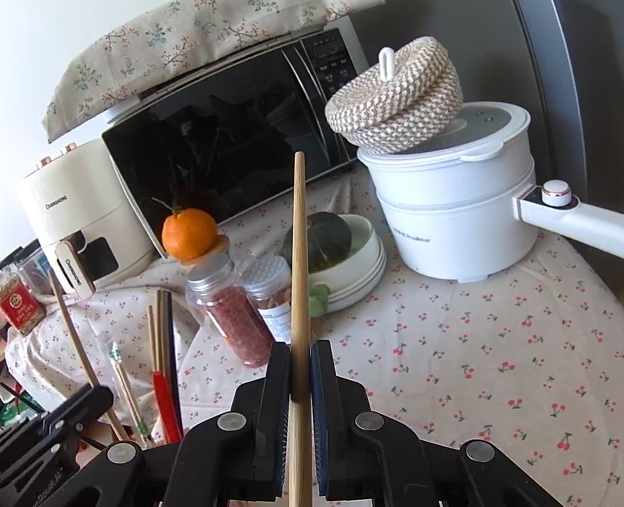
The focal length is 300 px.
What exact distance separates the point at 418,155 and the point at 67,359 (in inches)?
29.61

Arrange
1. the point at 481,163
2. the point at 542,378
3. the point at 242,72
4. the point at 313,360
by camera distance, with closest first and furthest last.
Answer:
the point at 313,360 < the point at 542,378 < the point at 481,163 < the point at 242,72

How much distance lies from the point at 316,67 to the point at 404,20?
0.258m

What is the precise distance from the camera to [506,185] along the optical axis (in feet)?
1.152

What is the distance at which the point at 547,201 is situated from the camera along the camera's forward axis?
1.038ft

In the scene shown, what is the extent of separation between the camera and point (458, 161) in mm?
337

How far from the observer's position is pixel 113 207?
2.042 feet

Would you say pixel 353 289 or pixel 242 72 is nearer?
pixel 353 289

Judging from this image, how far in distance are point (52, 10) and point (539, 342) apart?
1221 millimetres

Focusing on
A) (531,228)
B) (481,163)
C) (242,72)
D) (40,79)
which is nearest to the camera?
(481,163)

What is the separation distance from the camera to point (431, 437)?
0.923 ft

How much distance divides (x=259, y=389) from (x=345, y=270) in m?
0.358

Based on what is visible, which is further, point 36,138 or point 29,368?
point 36,138

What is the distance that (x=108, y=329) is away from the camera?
606 millimetres

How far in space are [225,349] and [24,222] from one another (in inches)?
30.16

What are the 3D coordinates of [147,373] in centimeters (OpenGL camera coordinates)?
(-34.7, -25.4, -66.8)

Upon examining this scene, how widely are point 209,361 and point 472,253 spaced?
1.287 feet

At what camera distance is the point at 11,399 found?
2.073 ft

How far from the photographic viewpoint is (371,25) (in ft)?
2.399

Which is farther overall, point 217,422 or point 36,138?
point 36,138

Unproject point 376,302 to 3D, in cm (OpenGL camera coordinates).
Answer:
(8.8, -6.7, -47.6)

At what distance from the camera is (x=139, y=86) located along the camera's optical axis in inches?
18.06

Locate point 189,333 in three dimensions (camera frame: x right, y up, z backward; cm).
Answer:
(-23.9, -15.6, -65.3)
